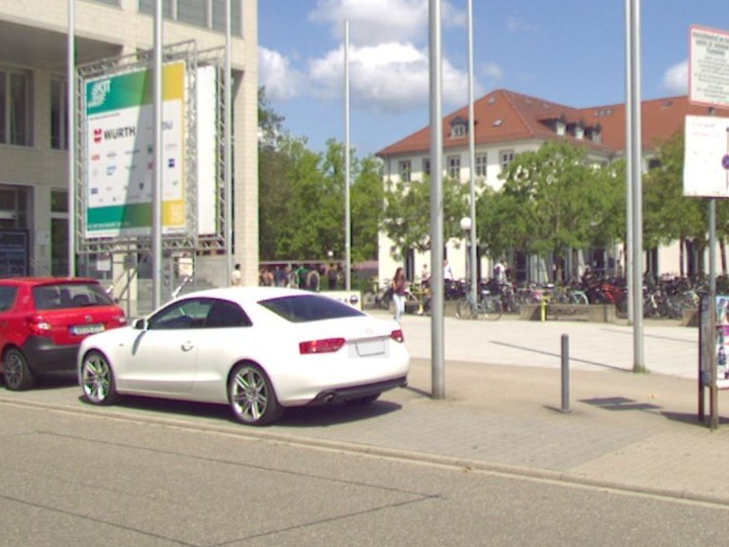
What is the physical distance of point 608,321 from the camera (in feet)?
95.2

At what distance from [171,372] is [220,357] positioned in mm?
801

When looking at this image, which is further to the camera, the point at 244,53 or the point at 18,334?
the point at 244,53

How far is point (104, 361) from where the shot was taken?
1201cm

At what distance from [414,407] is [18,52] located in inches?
1099

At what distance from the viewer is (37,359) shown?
1349 cm

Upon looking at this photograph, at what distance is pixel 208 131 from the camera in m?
18.1

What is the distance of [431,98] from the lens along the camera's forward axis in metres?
11.7

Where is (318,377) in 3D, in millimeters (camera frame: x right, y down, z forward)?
(-446, 989, 9799)

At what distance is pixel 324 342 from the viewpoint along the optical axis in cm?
995

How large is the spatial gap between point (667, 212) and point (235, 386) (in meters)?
22.6

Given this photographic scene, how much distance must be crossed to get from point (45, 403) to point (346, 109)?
23358 millimetres

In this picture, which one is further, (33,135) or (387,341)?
(33,135)

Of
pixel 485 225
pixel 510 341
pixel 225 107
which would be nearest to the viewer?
pixel 225 107

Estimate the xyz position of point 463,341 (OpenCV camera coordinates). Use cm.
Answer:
(228, 150, 2249)

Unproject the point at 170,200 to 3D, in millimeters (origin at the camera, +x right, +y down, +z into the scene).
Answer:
(-3407, -1270, 17697)

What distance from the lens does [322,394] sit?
980 centimetres

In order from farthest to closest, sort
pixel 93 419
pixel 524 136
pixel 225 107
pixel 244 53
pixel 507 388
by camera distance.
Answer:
pixel 524 136
pixel 244 53
pixel 225 107
pixel 507 388
pixel 93 419

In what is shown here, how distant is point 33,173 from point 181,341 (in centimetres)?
2854

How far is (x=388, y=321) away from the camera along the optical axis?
10582mm

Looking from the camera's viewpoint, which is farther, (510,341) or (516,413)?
(510,341)

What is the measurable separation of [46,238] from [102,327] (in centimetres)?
2478

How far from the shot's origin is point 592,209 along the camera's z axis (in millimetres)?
37253
